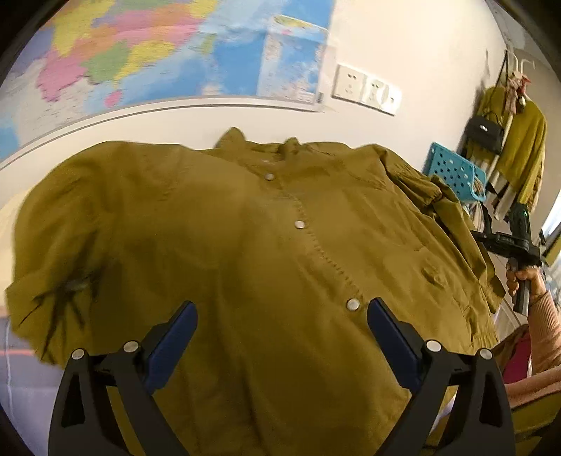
Q1. which of the surface at 312,249 and the surface at 299,109 does the camera see from farther away
A1. The surface at 299,109

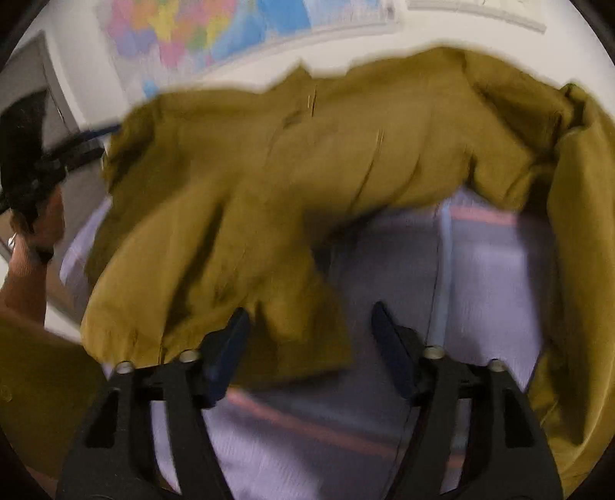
Q2. which of the surface at 477,246 and the surface at 344,55 does the camera see from farther away
A2. The surface at 344,55

